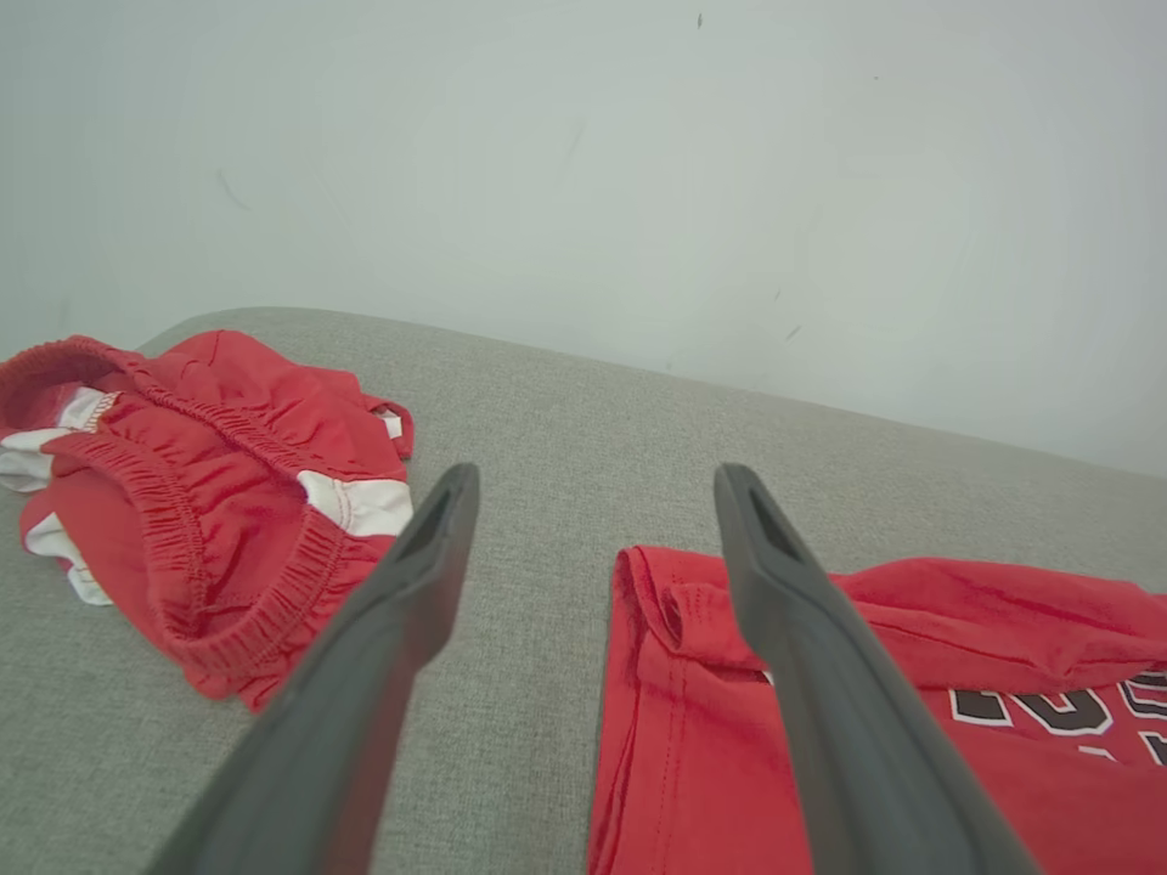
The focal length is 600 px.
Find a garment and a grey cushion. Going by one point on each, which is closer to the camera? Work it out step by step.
Garment: pixel (204, 457), depth ≈ 22.6 cm
Grey cushion: pixel (21, 745), depth ≈ 16.8 cm
Comparison: 16.8 < 22.6
Closer: grey cushion
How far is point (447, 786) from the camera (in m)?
0.179
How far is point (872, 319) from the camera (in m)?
0.600
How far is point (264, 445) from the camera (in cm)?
23.2
